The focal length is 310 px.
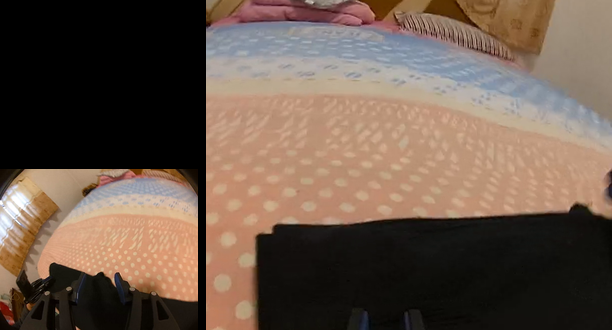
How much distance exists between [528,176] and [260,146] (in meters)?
0.260

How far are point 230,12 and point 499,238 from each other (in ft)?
5.902

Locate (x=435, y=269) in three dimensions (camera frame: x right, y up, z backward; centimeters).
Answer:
(1.2, -4.7, -13.4)

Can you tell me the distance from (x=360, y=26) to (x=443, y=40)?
0.431 meters

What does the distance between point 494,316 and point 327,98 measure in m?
0.300

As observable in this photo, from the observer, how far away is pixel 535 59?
2027 millimetres

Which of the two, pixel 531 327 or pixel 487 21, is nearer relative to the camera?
pixel 531 327

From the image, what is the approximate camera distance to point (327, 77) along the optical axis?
42.9 cm

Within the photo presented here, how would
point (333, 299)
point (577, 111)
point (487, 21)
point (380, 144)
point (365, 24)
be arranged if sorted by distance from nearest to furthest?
point (333, 299) → point (380, 144) → point (577, 111) → point (365, 24) → point (487, 21)

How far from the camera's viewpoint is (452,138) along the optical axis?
33.4cm

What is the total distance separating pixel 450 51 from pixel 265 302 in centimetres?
114.1

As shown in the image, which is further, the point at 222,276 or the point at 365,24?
the point at 365,24

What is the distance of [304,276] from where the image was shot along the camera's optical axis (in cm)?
11.4

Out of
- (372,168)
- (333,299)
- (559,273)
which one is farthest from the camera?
(372,168)

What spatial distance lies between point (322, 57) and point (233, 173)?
0.408m

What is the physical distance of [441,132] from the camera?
0.341m

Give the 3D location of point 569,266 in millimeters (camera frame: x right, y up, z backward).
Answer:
(103, -58, -169)

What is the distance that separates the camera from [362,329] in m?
0.086

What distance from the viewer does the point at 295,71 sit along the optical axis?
43.5 cm

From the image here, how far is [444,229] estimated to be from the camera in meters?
0.160

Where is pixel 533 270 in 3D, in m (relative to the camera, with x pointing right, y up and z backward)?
(0.071, -0.056, -0.155)

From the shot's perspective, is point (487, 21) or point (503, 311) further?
point (487, 21)

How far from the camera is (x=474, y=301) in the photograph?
5.11 inches
